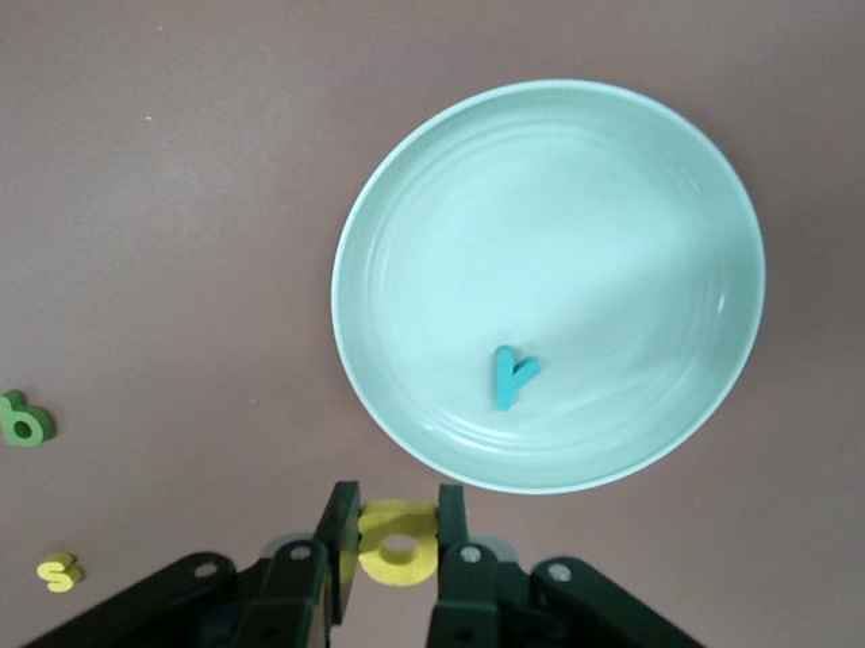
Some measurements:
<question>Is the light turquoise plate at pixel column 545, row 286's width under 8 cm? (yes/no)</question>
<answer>no</answer>
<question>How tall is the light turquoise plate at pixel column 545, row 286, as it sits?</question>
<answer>2.4 cm</answer>
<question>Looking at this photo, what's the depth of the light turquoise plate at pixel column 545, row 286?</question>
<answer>25.9 cm</answer>
